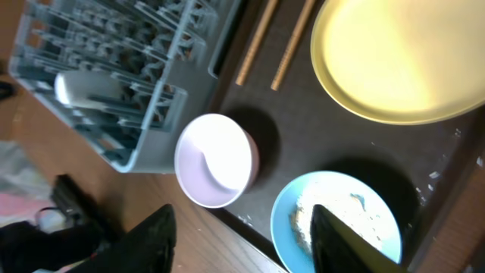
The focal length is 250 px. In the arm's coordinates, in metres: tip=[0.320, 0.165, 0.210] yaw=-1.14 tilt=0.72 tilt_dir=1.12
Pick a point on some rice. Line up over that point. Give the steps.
Rice: pixel (344, 204)
Spot straight below the gripper: (331, 185)
Error right in the image: about 0.011 m
Error up in the image: about -0.022 m
Image right, in the arm's axes = (cos(yaw), sin(yaw)) = (cos(-1.14), sin(-1.14)) = (0.418, -0.909)
Image up, in the arm's axes = (-sin(yaw), cos(yaw)) = (0.909, 0.418)
Move = error right * image right + error up * image up = 0.011 * (0.418, -0.909) + (-0.022) * (0.909, 0.418) = (-0.015, -0.019) m
Target = tip + move = (0.320, 0.165) + (-0.015, -0.019) = (0.305, 0.146) m
Length of the move = sqrt((-0.015)^2 + (-0.019)^2) = 0.024 m
Lined up before the move (within 0.02 m)? 0.024 >= 0.02, so no
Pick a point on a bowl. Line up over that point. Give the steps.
Bowl: pixel (339, 183)
Spot straight below the gripper: (331, 185)
Error right in the image: about 0.008 m
Error up in the image: about 0.003 m
Image right, in the arm's axes = (cos(yaw), sin(yaw)) = (cos(-1.14), sin(-1.14)) = (0.418, -0.909)
Image up, in the arm's axes = (-sin(yaw), cos(yaw)) = (0.909, 0.418)
Move = error right * image right + error up * image up = 0.008 * (0.418, -0.909) + 0.003 * (0.909, 0.418) = (0.006, -0.006) m
Target = tip + move = (0.320, 0.165) + (0.006, -0.006) = (0.326, 0.159) m
Length of the move = sqrt(0.006^2 + (-0.006)^2) = 0.008 m
Lined up before the move (within 0.02 m)? 0.008 < 0.02, so yes
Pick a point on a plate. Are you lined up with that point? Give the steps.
Plate: pixel (398, 52)
Spot straight below the gripper: (331, 185)
Error right in the image: about 0.071 m
Error up in the image: about 0.141 m
Image right, in the arm's axes = (cos(yaw), sin(yaw)) = (cos(-1.14), sin(-1.14)) = (0.418, -0.909)
Image up, in the arm's axes = (-sin(yaw), cos(yaw)) = (0.909, 0.418)
Move = error right * image right + error up * image up = 0.071 * (0.418, -0.909) + 0.141 * (0.909, 0.418) = (0.158, -0.006) m
Target = tip + move = (0.320, 0.165) + (0.158, -0.006) = (0.478, 0.159) m
Length of the move = sqrt(0.158^2 + (-0.006)^2) = 0.158 m
Lined up (within 0.02 m)? 0.158 >= 0.02, so no
